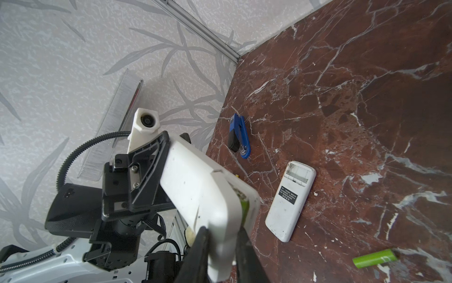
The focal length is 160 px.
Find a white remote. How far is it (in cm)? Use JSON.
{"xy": [297, 181], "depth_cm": 29.2}
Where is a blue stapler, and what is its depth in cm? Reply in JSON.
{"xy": [237, 138], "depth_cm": 45.4}
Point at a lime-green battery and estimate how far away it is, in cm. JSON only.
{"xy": [382, 256], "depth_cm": 18.3}
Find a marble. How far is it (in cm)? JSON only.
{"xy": [339, 92], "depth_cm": 29.5}
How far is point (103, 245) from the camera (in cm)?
24.9
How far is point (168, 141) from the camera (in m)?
0.156
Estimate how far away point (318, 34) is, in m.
0.379
